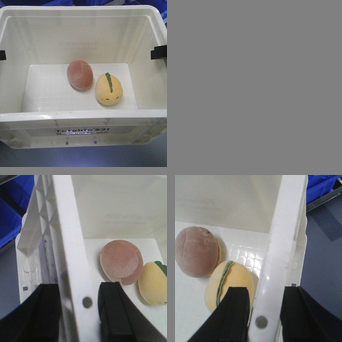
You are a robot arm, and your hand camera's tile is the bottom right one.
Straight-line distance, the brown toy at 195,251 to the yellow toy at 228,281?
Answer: 8 cm
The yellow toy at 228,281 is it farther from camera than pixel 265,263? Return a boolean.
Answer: true
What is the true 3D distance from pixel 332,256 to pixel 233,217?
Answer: 99 cm
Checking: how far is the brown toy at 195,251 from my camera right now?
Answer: 29 cm
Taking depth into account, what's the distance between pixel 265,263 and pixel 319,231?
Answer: 120 cm
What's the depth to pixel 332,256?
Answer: 114 cm
